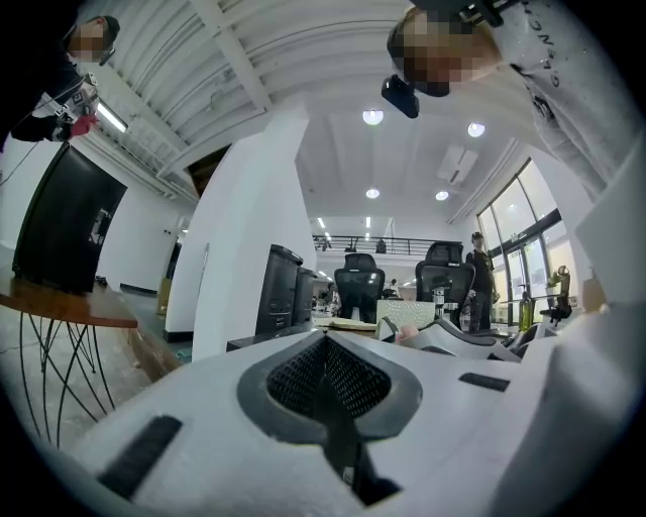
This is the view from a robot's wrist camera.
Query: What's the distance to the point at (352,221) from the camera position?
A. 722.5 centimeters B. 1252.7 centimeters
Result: A.
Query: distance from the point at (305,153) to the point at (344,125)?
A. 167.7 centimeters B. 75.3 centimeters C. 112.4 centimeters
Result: A.
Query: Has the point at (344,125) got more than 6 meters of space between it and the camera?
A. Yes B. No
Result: B.
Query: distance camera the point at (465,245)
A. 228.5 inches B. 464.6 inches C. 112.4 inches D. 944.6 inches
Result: A.
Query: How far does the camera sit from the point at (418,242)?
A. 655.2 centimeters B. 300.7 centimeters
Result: A.
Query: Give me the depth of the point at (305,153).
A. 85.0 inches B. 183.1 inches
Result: B.
